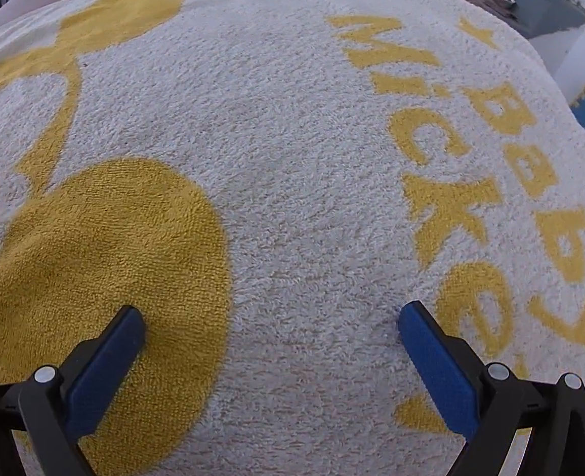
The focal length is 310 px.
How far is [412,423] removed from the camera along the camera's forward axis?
96mm

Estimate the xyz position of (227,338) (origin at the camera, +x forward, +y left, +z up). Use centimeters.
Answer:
(10.7, 2.3, -3.7)

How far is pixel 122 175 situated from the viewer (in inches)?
5.23

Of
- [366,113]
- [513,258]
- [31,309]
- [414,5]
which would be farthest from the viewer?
[414,5]

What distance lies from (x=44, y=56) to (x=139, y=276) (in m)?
0.26

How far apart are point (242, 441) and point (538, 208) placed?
0.614 ft

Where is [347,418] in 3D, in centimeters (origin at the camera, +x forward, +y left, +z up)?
(9.7, -2.1, -6.5)

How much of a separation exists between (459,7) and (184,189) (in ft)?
1.06

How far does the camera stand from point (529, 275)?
122 millimetres

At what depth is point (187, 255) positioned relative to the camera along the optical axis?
119mm

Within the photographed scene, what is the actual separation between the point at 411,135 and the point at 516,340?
116 mm

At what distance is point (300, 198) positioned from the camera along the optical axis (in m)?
0.13

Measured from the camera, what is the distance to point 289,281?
0.385 ft

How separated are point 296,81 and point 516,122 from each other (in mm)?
156

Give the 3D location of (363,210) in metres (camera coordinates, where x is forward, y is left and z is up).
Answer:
(0.131, -0.031, 0.011)

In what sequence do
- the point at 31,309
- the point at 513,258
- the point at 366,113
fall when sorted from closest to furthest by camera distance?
1. the point at 31,309
2. the point at 513,258
3. the point at 366,113

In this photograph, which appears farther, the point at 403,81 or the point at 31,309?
the point at 403,81

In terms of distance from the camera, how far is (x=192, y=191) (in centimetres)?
13.1

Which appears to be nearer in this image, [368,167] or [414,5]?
[368,167]

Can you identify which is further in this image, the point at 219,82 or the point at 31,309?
the point at 219,82

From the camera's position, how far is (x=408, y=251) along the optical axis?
0.409ft

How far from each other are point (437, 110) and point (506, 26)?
0.724 ft

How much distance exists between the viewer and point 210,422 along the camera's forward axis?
9.4cm
